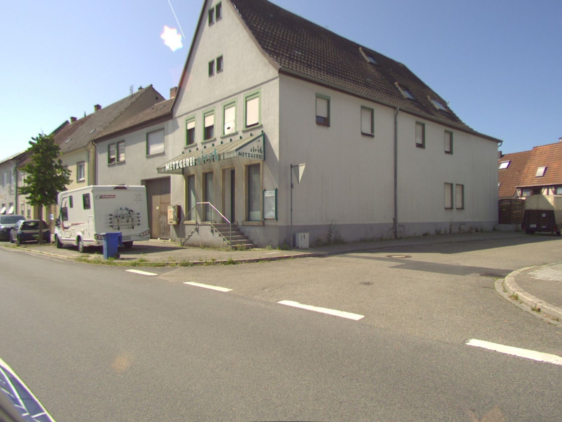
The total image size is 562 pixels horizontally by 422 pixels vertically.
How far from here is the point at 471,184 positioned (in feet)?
76.5

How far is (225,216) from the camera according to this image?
16445 millimetres

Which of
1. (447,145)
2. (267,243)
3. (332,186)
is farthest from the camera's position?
(447,145)

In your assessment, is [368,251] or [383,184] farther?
[383,184]

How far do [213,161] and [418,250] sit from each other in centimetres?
879

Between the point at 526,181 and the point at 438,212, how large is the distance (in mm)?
30752

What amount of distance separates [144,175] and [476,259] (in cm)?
1877

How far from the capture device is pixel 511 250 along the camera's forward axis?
515 inches

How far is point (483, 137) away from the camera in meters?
24.4

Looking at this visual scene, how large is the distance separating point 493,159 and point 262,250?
20876 millimetres

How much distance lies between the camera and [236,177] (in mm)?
15586

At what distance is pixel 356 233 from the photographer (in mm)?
16324

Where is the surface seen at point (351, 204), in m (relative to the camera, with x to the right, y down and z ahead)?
(3.29, -0.27, 16.21)

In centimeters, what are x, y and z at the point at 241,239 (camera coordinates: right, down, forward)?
(-165, 115, 1481)

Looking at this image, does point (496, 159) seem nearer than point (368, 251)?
No

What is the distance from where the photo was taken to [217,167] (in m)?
16.6

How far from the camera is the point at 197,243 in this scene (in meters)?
15.5

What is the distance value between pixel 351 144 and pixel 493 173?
1536 centimetres

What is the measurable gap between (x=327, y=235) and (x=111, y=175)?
17.4m

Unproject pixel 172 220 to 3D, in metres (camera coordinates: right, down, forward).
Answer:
(-5.92, 0.51, 19.21)

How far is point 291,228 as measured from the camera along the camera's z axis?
1380cm

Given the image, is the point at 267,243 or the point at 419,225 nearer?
the point at 267,243

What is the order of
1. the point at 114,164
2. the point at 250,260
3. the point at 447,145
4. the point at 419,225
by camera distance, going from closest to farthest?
the point at 250,260 < the point at 419,225 < the point at 447,145 < the point at 114,164
